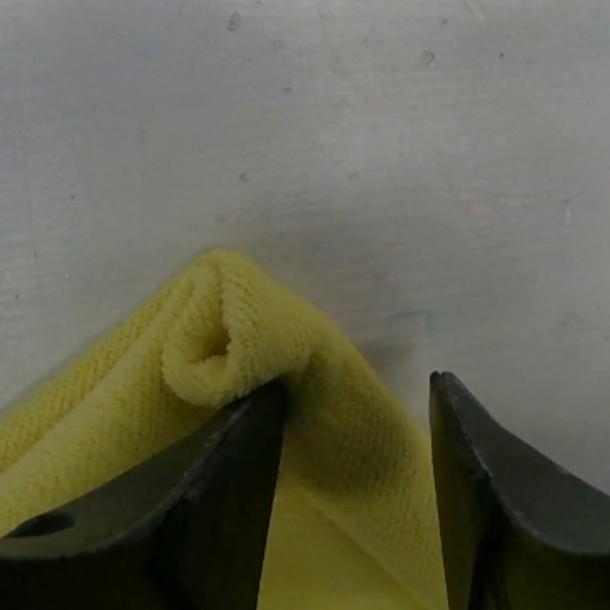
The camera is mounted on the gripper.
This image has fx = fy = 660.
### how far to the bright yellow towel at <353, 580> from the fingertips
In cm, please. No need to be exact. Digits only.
7

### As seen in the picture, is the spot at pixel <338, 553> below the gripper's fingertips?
yes

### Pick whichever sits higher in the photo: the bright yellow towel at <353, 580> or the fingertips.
the fingertips

